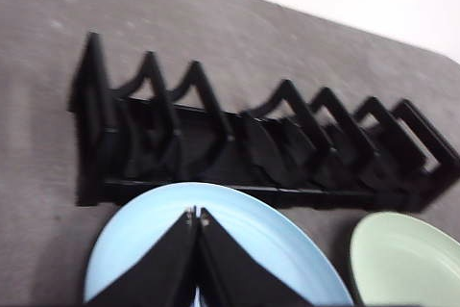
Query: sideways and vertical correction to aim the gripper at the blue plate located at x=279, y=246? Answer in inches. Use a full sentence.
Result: Pointing the fingers straight at the blue plate located at x=279, y=246 calls for a shift of 2.9 in to the right and 6.1 in down.
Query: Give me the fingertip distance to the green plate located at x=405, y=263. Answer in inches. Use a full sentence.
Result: The Euclidean distance from the gripper fingertips to the green plate located at x=405, y=263 is 14.9 in.
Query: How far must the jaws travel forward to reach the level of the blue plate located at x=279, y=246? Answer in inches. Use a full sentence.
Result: In the gripper's forward direction, the gap from the tips to the blue plate located at x=279, y=246 measures 8.3 in.
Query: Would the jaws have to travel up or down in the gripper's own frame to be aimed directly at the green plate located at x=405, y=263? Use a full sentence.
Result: In the gripper's own frame, the vertical direction toward the green plate located at x=405, y=263 is down.
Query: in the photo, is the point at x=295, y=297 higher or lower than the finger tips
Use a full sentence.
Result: The point at x=295, y=297 is lower in the photo.
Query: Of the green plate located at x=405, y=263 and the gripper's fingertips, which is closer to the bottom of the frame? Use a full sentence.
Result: The green plate located at x=405, y=263 is nearer the bottom of the frame than the gripper's fingertips.
